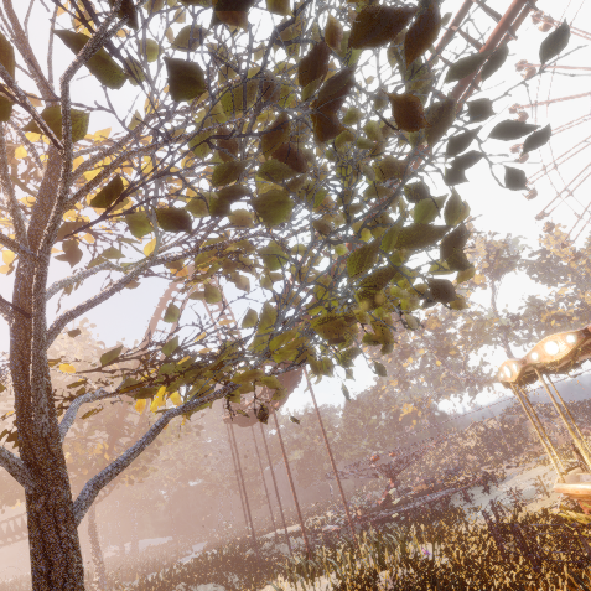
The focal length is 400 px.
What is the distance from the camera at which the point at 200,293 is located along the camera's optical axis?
3986mm

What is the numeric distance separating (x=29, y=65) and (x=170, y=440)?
40084 mm

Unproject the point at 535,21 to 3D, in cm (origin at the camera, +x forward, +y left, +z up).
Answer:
(5096, -3190, 3630)

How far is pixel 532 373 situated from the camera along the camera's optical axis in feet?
45.5

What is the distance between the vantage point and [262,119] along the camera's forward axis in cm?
325

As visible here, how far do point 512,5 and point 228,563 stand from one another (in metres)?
30.0

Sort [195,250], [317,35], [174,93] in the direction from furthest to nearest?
[195,250]
[317,35]
[174,93]

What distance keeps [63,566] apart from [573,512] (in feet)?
42.3

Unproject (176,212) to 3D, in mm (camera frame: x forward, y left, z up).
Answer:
(1645, 482, 341)

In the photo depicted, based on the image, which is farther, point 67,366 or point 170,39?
point 170,39

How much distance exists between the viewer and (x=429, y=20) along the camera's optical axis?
4.41ft

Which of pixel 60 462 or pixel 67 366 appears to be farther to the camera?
pixel 67 366

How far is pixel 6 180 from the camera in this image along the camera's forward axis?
1910 millimetres

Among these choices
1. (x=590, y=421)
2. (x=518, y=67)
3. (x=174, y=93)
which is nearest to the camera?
(x=174, y=93)

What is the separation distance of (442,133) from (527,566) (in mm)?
14501

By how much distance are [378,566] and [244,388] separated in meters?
10.3

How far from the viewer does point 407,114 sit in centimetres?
152

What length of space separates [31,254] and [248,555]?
103 ft

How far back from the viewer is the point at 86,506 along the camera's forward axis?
188 centimetres

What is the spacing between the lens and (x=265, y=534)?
4147 cm

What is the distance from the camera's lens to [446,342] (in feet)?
202

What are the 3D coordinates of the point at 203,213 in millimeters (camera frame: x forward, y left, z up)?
(2296, 520, 470)

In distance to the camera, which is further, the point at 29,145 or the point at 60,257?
the point at 60,257
